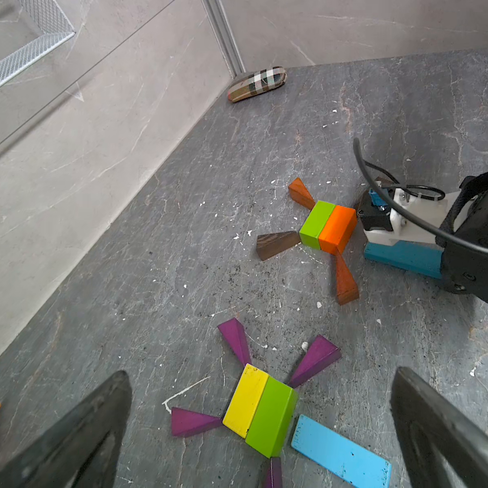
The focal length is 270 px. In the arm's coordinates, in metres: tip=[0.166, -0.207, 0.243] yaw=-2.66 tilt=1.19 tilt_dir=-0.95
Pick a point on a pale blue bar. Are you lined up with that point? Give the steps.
Pale blue bar: pixel (365, 470)
Where the gripper would land if lowered straight down: (340, 441)
Error right in the picture ~ 0.017 m
Error up in the picture ~ -0.019 m
Picture right, in the arm's axes = (cos(yaw), sin(yaw)) = (cos(-2.66), sin(-2.66)) = (-0.886, -0.463)
Picture up, in the arm's axes = (-sin(yaw), cos(yaw)) = (0.463, -0.886)
Move = error right * picture right + error up * picture up = 0.017 * (-0.886, -0.463) + (-0.019) * (0.463, -0.886) = (-0.024, 0.009) m
Goal = tip + move = (0.166, -0.207) + (-0.024, 0.009) = (0.142, -0.198) m
Length of the move = sqrt((-0.024)**2 + 0.009**2) = 0.026 m
Lined up (within 0.02 m)? 0.026 >= 0.02, so no
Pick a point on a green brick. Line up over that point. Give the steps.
Green brick: pixel (271, 422)
Where the gripper would land if lowered straight down: (340, 441)
Error right in the picture ~ -0.063 m
Error up in the picture ~ 0.015 m
Picture right, in the arm's axes = (cos(yaw), sin(yaw)) = (cos(-2.66), sin(-2.66)) = (-0.886, -0.463)
Picture up, in the arm's axes = (-sin(yaw), cos(yaw)) = (0.463, -0.886)
Move = error right * picture right + error up * picture up = -0.063 * (-0.886, -0.463) + 0.015 * (0.463, -0.886) = (0.063, 0.016) m
Goal = tip + move = (0.166, -0.207) + (0.063, 0.016) = (0.229, -0.191) m
Length of the move = sqrt(0.063**2 + 0.016**2) = 0.065 m
Lined up to begin with (within 0.02 m)? 0.065 >= 0.02, so no
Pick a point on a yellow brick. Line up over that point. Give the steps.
Yellow brick: pixel (243, 404)
Where the gripper would land if lowered straight down: (340, 441)
Error right in the picture ~ -0.092 m
Error up in the picture ~ 0.031 m
Picture right, in the arm's axes = (cos(yaw), sin(yaw)) = (cos(-2.66), sin(-2.66)) = (-0.886, -0.463)
Picture up, in the arm's axes = (-sin(yaw), cos(yaw)) = (0.463, -0.886)
Move = error right * picture right + error up * picture up = -0.092 * (-0.886, -0.463) + 0.031 * (0.463, -0.886) = (0.096, 0.015) m
Goal = tip + move = (0.166, -0.207) + (0.096, 0.015) = (0.262, -0.192) m
Length of the move = sqrt(0.096**2 + 0.015**2) = 0.097 m
Lined up to begin with (within 0.02 m)? 0.097 >= 0.02, so no
